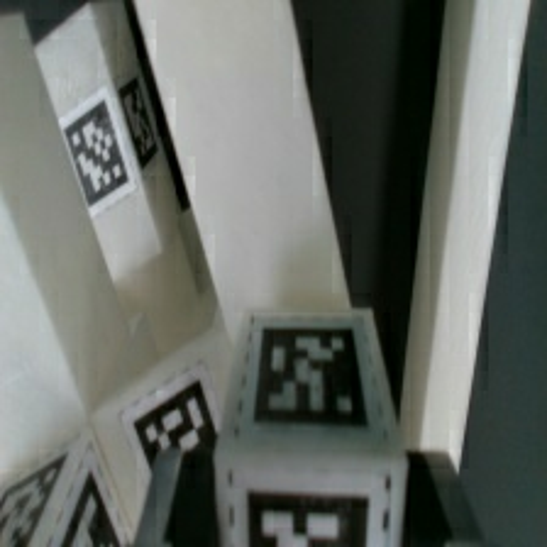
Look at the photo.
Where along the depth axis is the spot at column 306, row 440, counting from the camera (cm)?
~6.7cm
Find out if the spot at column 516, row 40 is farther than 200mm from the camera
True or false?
false
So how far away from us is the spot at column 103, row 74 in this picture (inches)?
~6.2in
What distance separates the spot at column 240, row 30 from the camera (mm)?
~95mm
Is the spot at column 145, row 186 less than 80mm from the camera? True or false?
false
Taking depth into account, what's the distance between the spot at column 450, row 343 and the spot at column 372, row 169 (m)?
~0.058m
